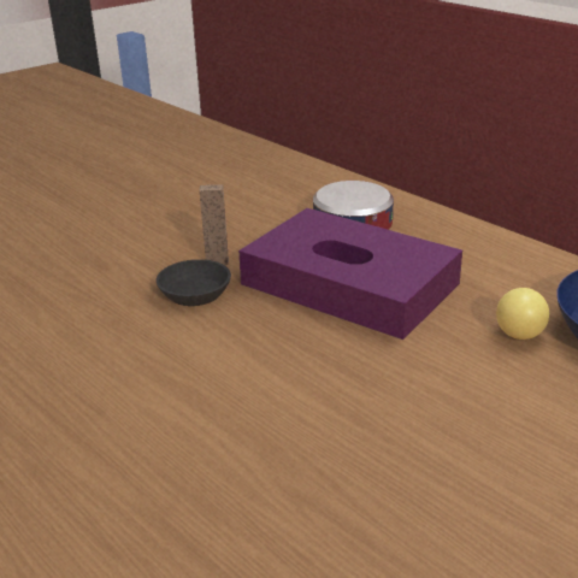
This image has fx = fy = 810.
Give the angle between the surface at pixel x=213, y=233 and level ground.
Around 90 deg.

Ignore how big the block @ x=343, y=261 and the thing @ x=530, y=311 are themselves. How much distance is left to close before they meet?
Around 6 centimeters.

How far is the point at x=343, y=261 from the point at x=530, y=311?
Around 19 centimeters.

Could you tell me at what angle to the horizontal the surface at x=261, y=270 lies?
Around 90 deg.

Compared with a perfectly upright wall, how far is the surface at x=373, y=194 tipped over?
Around 90 deg.

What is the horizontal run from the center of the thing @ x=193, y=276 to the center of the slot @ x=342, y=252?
Around 14 centimeters.

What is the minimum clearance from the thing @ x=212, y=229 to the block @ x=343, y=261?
Around 3 centimeters.

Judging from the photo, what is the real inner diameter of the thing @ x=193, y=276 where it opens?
Around 6 centimeters.

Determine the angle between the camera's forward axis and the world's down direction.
Around 60 deg.

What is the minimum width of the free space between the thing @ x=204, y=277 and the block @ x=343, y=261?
Around 1 centimeter.

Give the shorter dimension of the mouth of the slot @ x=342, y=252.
Around 3 centimeters.

